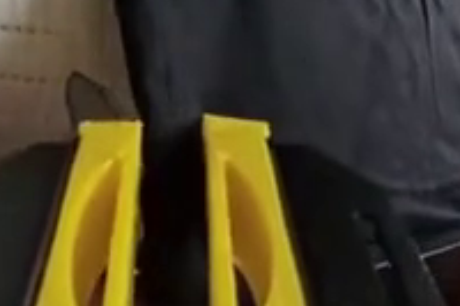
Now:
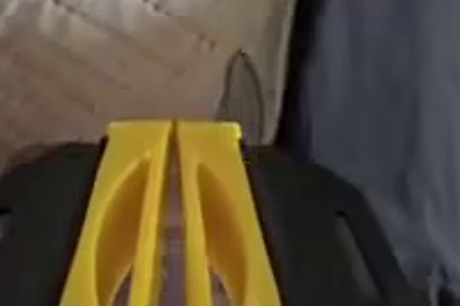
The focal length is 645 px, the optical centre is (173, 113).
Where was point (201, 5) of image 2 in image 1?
[16, 53]
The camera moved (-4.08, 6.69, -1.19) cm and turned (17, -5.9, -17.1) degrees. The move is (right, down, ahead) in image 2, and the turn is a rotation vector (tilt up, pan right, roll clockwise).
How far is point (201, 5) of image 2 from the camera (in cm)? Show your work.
Same point in image 1: (16, 53)
Lens distortion: small
Without the rotation = (16, 53) rotated by (-17, 5.9, 17.1) degrees = (79, 209)
Parallax in y = 209 - 5 = 204 px
Pixels from centre = 209 - 113 = 96 px
Depth = (focal length · move down - pixels from centre · move ahead) / parallax = (645 · 6.69 - 96 · (-1.19)) / 204 = (4315.05 - (-114.24)) / 204 = 4429.29 / 204 = 21.7 cm
